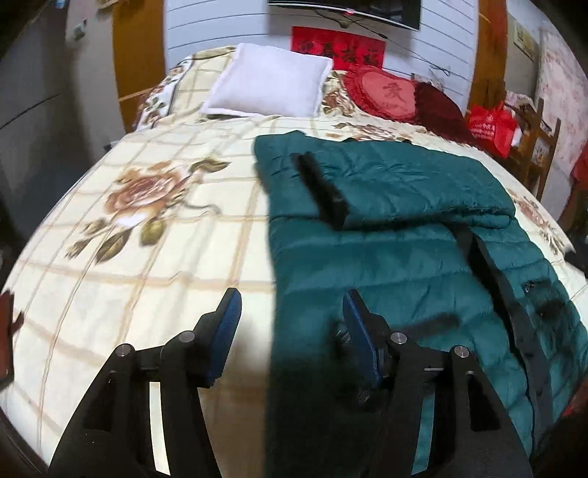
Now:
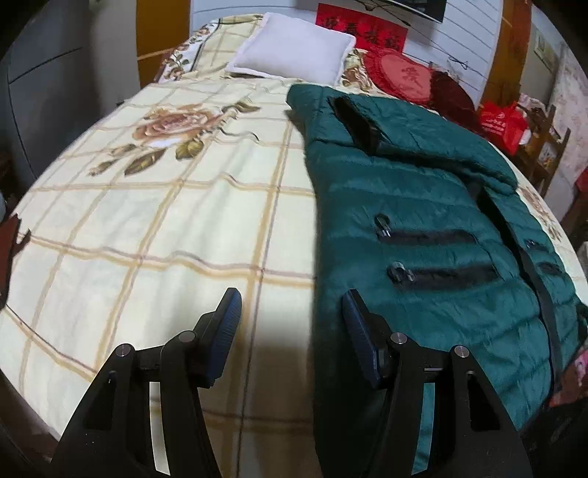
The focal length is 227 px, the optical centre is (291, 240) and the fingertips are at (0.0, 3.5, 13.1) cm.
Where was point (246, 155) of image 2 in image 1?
[206, 239]
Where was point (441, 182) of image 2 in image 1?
[423, 246]
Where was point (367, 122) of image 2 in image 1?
[330, 193]
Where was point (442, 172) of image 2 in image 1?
[425, 228]
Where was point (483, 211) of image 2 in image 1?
[473, 271]
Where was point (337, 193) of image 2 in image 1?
[293, 296]
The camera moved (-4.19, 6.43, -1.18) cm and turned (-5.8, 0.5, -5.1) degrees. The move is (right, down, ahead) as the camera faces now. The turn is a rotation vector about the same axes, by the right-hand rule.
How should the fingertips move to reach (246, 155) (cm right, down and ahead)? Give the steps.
Same point in image 1: (206, 239)
Lens distortion: too large to triangulate
Depth ≈ 24.5 cm
Right of the camera ≈ -5.1 cm
Down from the camera ≈ -9.8 cm
From the fingertips = (right, down, depth) − fingertips = (-5.1, -9.8, 24.5) − (0.0, 3.5, 13.1) = (-5.1, -13.3, 11.4) cm
Would closing now pinch that exact spot? no
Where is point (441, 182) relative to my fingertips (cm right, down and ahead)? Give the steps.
Same point in image 1: (423, 246)
Lens distortion: too large to triangulate
Depth ≈ 21.5 cm
Right of the camera ≈ 17.5 cm
Down from the camera ≈ -6.7 cm
From the fingertips = (right, down, depth) − fingertips = (17.5, -6.7, 21.5) − (0.0, 3.5, 13.1) = (17.5, -10.2, 8.4) cm
Would closing now pinch that exact spot? no
